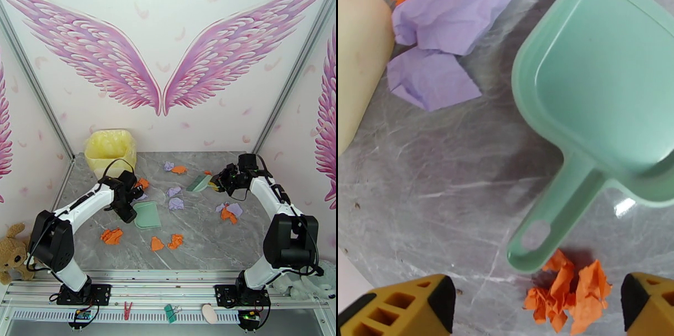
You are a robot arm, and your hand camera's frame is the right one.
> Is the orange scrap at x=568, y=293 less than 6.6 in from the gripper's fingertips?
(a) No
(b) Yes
b
